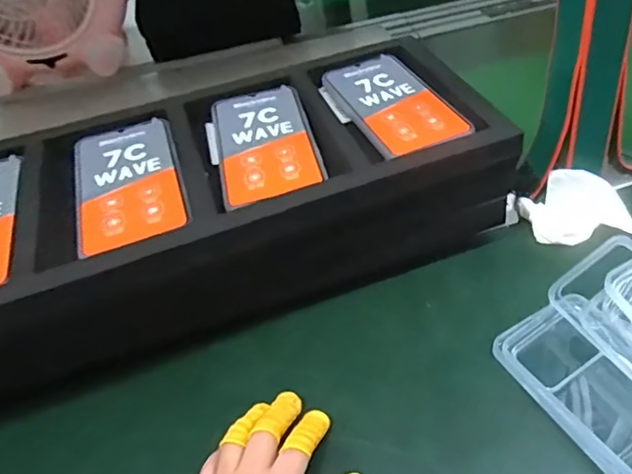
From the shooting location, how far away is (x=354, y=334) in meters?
0.44

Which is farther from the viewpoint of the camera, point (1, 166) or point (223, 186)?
point (1, 166)

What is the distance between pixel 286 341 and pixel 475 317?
151mm

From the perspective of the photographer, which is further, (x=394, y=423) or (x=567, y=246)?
(x=567, y=246)

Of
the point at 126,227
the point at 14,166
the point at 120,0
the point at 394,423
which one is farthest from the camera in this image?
the point at 120,0

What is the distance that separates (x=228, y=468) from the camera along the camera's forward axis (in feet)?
1.18

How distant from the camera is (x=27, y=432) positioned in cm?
44.1

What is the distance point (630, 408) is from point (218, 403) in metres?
0.29

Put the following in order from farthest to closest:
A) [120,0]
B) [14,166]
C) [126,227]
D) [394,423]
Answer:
[120,0] → [14,166] → [126,227] → [394,423]

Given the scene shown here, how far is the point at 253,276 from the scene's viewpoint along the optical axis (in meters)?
0.44

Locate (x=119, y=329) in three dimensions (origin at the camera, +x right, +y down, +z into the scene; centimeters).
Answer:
(-13.6, 6.6, 43.3)

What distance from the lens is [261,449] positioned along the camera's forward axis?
0.36 metres

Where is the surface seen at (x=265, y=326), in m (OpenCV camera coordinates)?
(-0.037, 0.073, 0.467)

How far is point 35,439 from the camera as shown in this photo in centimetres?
43.6

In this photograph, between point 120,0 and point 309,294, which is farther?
point 120,0

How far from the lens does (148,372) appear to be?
46.2cm

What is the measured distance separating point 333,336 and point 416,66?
26.9 centimetres

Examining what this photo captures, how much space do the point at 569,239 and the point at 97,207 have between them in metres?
0.38

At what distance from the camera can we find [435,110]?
0.48 metres

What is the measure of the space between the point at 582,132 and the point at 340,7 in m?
0.98

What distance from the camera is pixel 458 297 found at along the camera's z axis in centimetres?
45.7

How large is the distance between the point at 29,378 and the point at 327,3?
1.10 m

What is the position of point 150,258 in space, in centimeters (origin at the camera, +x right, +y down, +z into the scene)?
(-10.3, 1.4, 38.8)
